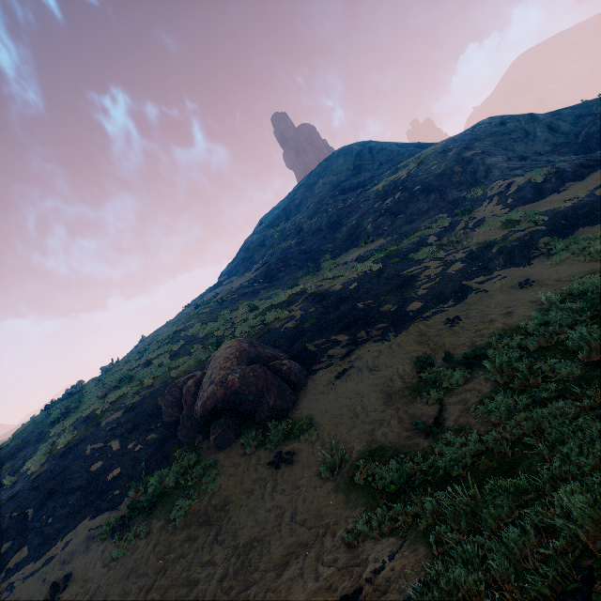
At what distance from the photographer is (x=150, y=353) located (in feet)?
63.2

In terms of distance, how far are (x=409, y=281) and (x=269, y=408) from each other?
8.52 meters

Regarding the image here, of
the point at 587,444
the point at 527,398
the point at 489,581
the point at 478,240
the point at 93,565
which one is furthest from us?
the point at 478,240

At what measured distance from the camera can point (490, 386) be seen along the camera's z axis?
587cm

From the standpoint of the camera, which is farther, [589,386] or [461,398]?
[461,398]

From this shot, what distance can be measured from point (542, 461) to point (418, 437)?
246 centimetres

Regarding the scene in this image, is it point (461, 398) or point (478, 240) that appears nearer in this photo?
point (461, 398)

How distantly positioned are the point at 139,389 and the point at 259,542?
11.7 m

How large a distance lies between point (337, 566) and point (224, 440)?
6.41 metres

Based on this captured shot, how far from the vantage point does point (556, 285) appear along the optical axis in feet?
29.3

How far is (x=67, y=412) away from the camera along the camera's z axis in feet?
54.6

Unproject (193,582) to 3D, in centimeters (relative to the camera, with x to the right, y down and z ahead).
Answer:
(-183, 485, 516)

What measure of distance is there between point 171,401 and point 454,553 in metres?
11.4

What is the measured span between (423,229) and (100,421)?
66.1 feet

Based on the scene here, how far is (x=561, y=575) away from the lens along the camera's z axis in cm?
172

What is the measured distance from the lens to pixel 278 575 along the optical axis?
13.9ft

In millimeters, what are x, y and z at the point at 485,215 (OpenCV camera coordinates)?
(10046, -4627, 16359)

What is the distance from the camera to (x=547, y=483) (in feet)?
9.04

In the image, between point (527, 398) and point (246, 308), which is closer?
point (527, 398)

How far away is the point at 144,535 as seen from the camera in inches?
291

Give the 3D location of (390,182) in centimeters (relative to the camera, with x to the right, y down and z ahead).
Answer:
(839, -1102, 2811)

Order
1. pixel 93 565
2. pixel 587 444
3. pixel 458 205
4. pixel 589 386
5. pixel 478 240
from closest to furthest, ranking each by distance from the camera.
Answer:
pixel 587 444 → pixel 589 386 → pixel 93 565 → pixel 478 240 → pixel 458 205

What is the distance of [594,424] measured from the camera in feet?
10.9
